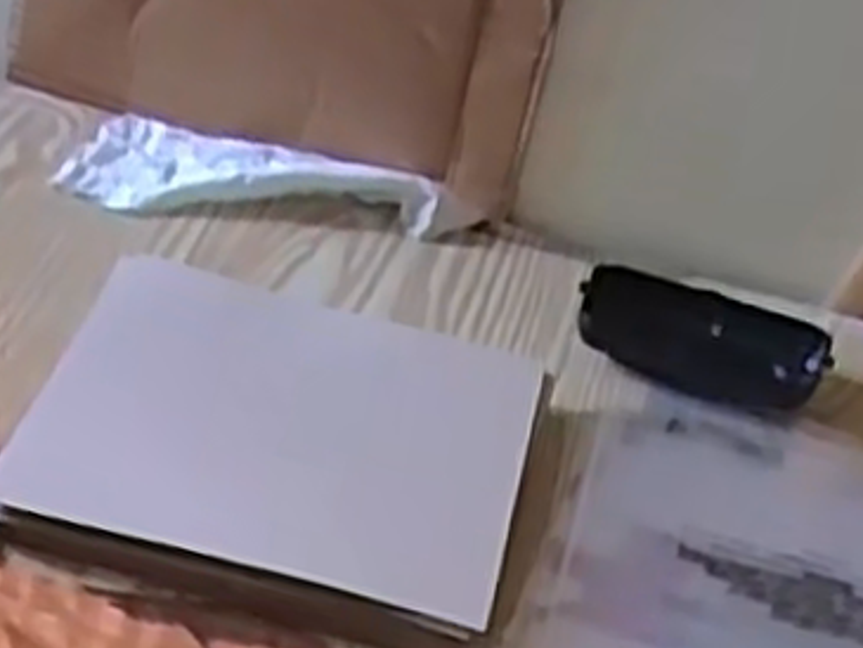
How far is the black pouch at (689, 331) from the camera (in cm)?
72.4
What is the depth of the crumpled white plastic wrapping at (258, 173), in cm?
78.7
